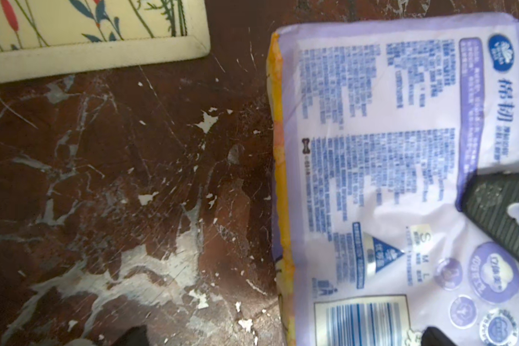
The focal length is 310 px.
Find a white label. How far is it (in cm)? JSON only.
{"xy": [364, 327], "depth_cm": 12.3}
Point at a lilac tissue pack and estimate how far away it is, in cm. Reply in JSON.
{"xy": [404, 105], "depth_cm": 12.0}
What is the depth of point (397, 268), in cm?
12.4
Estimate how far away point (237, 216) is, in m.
0.180
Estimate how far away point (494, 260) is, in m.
0.124
